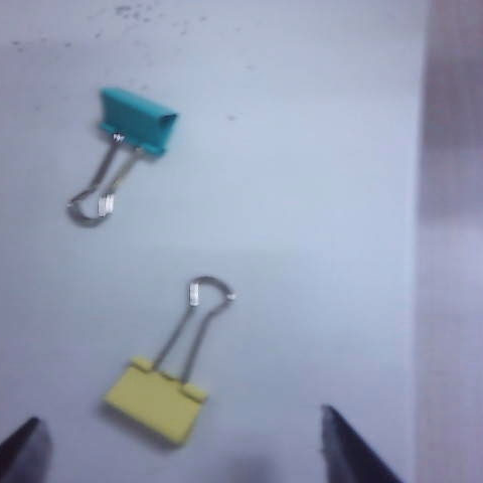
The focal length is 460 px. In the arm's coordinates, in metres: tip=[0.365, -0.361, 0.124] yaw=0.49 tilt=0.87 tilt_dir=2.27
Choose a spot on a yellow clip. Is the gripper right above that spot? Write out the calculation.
Yellow clip: at (159, 399)
Where the gripper would land: (224, 420)
Error right in the picture: about -0.018 m
Error up in the picture: about 0.005 m
Picture right, in the arm's axes = (cos(yaw), sin(yaw)) = (cos(0.49), sin(0.49)) = (0.882, 0.471)
Picture up, in the arm's axes = (-sin(yaw), cos(yaw)) = (-0.471, 0.882)
Move = error right * picture right + error up * picture up = -0.018 * (0.882, 0.471) + 0.005 * (-0.471, 0.882) = (-0.018, -0.004) m
Goal = tip + move = (0.365, -0.361) + (-0.018, -0.004) = (0.347, -0.365) m
Length of the move = sqrt((-0.018)^2 + (-0.004)^2) = 0.018 m
Lined up (within 0.02 m)? 0.018 < 0.02, so yes
